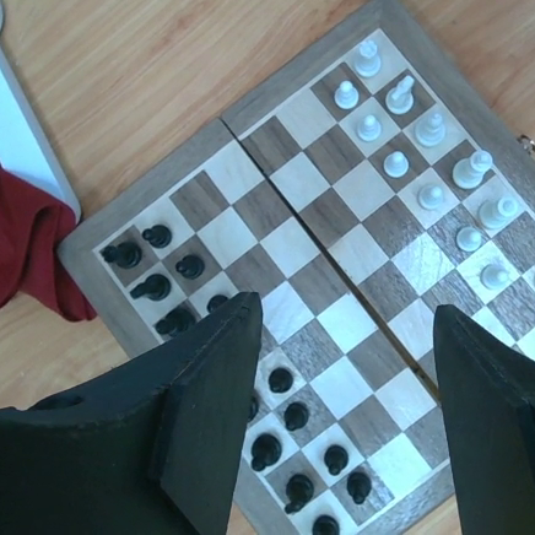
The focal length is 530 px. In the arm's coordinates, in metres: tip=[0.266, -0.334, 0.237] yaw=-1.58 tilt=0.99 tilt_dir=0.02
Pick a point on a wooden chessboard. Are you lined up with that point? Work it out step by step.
Wooden chessboard: at (271, 194)
Spot straight below the gripper: (360, 308)
Error right in the image ≈ -0.060 m
Error up in the image ≈ 0.073 m
Image right, in the arm's axes = (cos(yaw), sin(yaw)) = (cos(-1.58), sin(-1.58)) = (-0.009, -1.000)
Image up, in the arm's axes = (-sin(yaw), cos(yaw)) = (1.000, -0.009)
Move = error right · image right + error up · image up = -0.060 · (-0.009, -1.000) + 0.073 · (1.000, -0.009) = (0.074, 0.059) m
Target = tip + move = (0.266, -0.334) + (0.074, 0.059) = (0.340, -0.275) m
Length of the move = √(0.074² + 0.059²) = 0.095 m
Lined up (within 0.02 m)? 0.095 ≥ 0.02, so no
